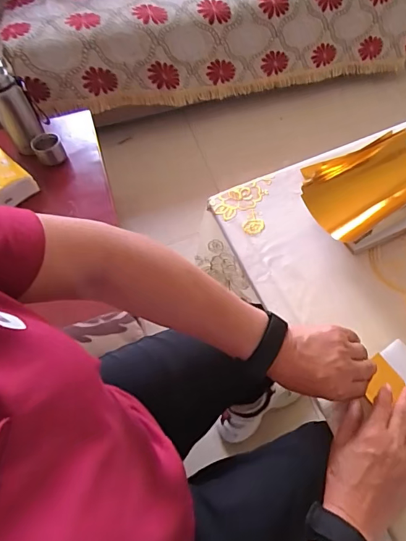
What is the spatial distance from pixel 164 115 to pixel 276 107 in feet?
1.32

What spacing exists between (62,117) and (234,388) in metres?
0.83

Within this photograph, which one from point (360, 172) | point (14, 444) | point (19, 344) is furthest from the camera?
point (360, 172)

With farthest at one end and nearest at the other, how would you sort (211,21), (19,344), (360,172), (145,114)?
(145,114) > (211,21) > (360,172) > (19,344)

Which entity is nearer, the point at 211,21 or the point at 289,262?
the point at 289,262

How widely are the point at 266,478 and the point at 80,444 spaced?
1.045 feet

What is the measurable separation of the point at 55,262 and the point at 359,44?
1415 millimetres

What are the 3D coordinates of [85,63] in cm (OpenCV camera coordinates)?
(-33.1, -60.8, 119.2)

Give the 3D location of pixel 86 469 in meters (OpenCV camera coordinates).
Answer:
(-0.060, 0.108, 0.268)

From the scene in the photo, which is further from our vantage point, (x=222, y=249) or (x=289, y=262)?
(x=222, y=249)

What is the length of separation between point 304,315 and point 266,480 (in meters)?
0.19

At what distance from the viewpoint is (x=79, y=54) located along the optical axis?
1175 mm

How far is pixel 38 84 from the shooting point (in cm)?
122.6

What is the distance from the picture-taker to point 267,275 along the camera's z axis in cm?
56.8

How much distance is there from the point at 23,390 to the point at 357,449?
0.992ft

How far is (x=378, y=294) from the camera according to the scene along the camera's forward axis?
1.756ft

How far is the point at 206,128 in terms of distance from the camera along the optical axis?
1408mm

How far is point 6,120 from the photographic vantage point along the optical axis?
0.96 meters

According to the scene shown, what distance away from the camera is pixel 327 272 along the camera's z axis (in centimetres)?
56.1

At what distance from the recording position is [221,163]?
4.609ft

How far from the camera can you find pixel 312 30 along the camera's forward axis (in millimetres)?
1238

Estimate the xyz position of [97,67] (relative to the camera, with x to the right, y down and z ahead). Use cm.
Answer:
(-29.9, -60.3, 120.0)

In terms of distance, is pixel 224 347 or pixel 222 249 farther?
pixel 222 249
